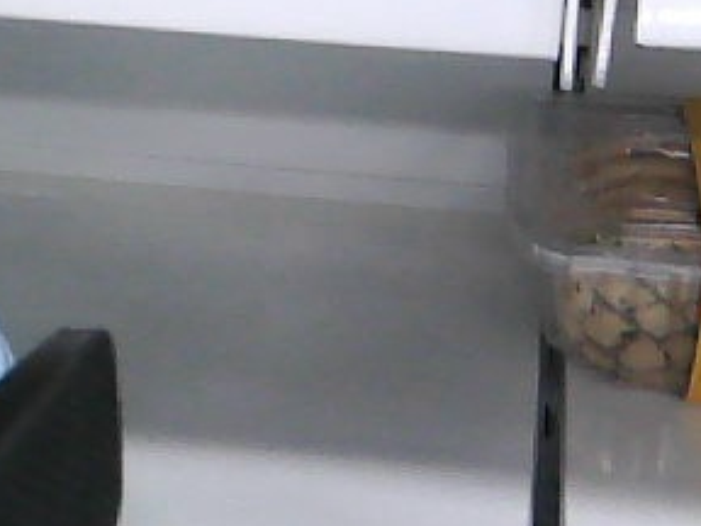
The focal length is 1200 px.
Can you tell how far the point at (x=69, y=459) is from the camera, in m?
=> 0.108 m.
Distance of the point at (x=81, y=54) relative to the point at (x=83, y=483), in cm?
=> 60.3 cm.
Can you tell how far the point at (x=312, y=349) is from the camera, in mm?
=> 601 mm.
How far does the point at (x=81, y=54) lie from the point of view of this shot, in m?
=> 0.684 m.
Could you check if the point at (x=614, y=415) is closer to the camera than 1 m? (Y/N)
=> Y.
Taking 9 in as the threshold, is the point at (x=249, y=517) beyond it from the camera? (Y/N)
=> Y.
